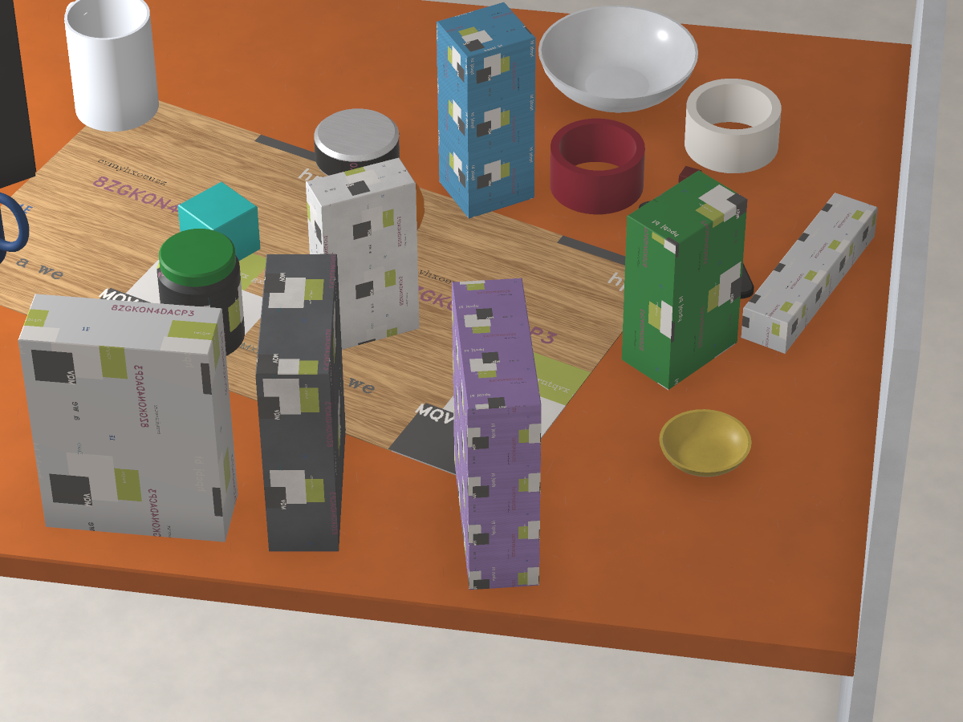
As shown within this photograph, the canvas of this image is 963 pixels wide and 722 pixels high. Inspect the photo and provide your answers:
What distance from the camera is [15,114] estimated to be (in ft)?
9.253

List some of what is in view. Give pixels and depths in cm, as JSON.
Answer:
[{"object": "bowl", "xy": [704, 442], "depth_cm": 258.1}]

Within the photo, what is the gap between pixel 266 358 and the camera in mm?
2361

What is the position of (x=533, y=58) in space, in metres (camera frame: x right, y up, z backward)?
(0.049, 0.287, -2.734)

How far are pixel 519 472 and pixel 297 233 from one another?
1.773 ft

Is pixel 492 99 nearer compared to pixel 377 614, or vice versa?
pixel 377 614

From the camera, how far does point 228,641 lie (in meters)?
3.482

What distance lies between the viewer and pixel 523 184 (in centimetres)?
283.0

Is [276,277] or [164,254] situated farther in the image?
[164,254]

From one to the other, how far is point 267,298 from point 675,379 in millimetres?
424

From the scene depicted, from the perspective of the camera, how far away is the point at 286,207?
9.318 feet

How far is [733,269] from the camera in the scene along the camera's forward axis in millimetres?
2616

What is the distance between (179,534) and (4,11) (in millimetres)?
575

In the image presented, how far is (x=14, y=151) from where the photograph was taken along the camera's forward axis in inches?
112.07

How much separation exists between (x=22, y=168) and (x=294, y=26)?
0.370 metres

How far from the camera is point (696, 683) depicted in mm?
3428

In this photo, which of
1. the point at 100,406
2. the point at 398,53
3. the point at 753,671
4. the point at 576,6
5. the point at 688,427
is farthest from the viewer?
the point at 576,6

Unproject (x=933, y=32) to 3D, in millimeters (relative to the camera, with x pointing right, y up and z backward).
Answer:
(386, 280, -2458)
